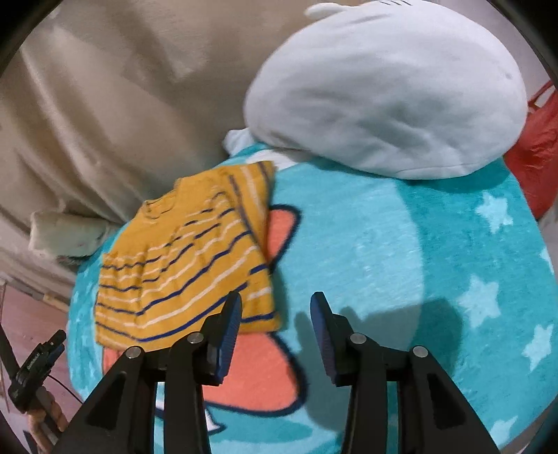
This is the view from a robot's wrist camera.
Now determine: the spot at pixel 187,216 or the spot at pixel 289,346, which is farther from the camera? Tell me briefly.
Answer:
The farther one is the spot at pixel 187,216.
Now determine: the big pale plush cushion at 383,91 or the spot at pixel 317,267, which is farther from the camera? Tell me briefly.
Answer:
The farther one is the spot at pixel 317,267.
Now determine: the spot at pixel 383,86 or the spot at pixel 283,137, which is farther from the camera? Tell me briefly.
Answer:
The farther one is the spot at pixel 283,137.
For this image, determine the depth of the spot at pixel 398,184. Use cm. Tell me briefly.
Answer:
Approximately 21 cm.
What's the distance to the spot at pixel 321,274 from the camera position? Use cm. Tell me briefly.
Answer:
Approximately 20 cm.
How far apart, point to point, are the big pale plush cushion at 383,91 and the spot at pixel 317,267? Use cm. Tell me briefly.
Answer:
Best guess: 18 cm.
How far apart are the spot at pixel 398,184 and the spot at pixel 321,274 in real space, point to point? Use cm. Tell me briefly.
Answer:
Close to 13 cm.
